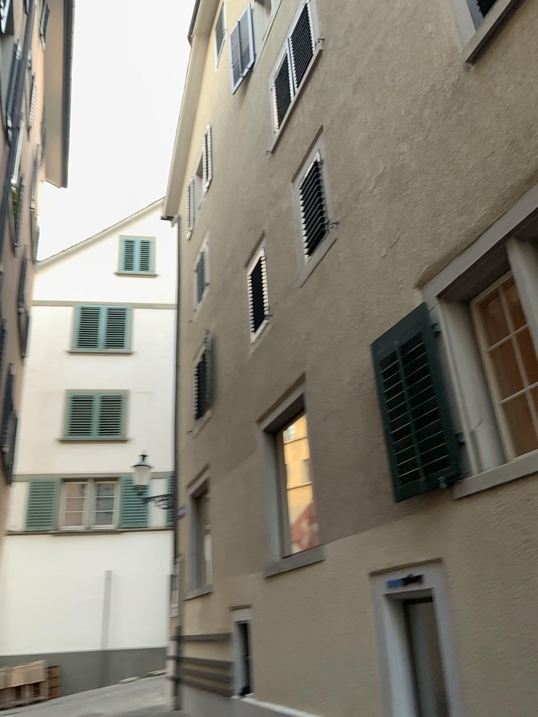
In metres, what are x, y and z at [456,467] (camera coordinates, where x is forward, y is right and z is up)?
(4.12, 1.28, -0.76)

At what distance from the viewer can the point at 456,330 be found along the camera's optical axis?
450cm

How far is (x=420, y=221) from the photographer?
4.76m

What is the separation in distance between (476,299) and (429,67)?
72.5 inches

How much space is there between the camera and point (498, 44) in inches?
162

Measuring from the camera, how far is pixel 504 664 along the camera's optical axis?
353 cm

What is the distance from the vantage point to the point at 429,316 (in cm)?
458

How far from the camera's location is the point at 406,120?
4.91m

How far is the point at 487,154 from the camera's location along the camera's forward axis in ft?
13.5

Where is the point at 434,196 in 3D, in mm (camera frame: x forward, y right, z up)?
(4621, 1261, 1233)

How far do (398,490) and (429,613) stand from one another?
892mm

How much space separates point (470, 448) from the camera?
13.6 feet

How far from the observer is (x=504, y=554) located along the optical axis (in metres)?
3.62

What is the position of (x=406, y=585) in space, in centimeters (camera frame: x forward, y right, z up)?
(457, 104, -174)
